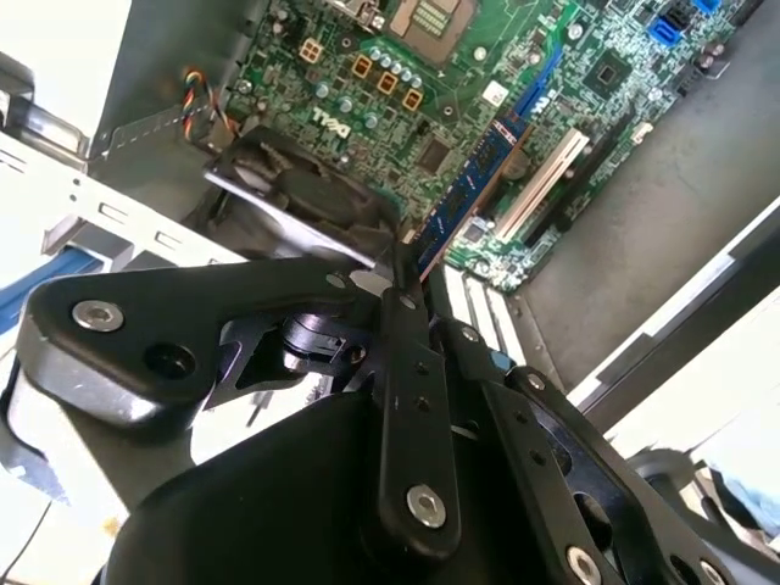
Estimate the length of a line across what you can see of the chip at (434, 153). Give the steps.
Physical size ≈ 2.0 cm
Endpoints: (425, 169), (441, 142)
Apparent size = sqrt((441 - 425)^2 + (169 - 142)^2) = 31 px
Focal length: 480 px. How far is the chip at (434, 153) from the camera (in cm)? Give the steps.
Depth = focal length * physical size / apparent size = 480 * 2.0 / 31 = 31.0 cm
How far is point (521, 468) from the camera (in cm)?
7.6
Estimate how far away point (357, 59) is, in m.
0.289
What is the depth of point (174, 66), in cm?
22.2
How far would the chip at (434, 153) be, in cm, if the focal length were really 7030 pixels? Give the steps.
Depth = focal length * physical size / apparent size = 7030 * 2.0 / 31 = 453.5 cm
